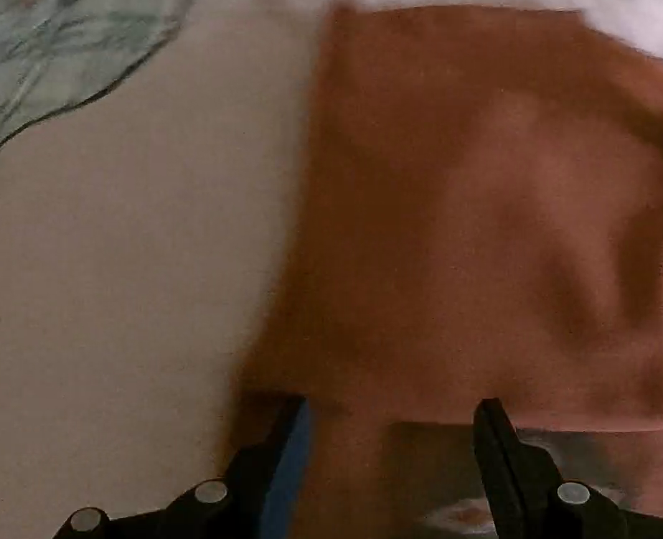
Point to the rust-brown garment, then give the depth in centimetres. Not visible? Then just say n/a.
(473,186), 19 centimetres
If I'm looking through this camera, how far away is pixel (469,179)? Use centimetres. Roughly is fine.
Its depth is about 19 centimetres.
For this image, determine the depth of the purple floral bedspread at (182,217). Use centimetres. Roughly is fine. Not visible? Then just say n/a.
n/a
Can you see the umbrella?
no
